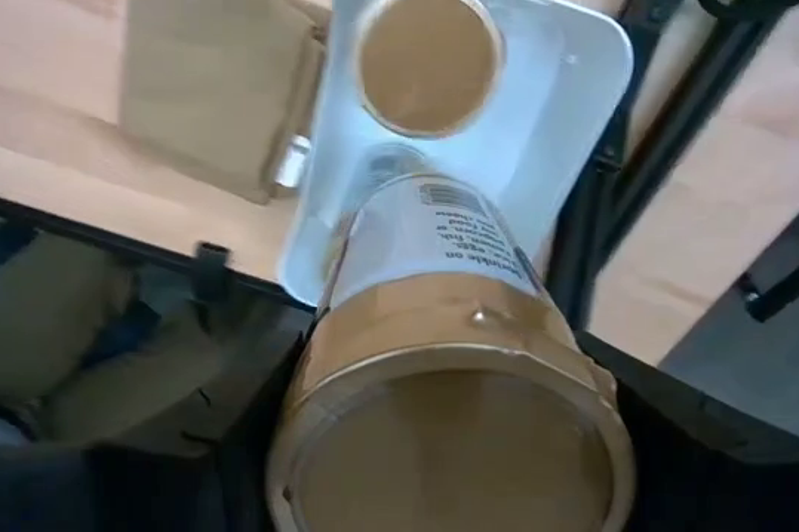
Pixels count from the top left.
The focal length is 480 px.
how far the round tan-topped cup at (449, 414) from gripper fingers
Around 36 mm to the round tan-topped cup at (449, 414).

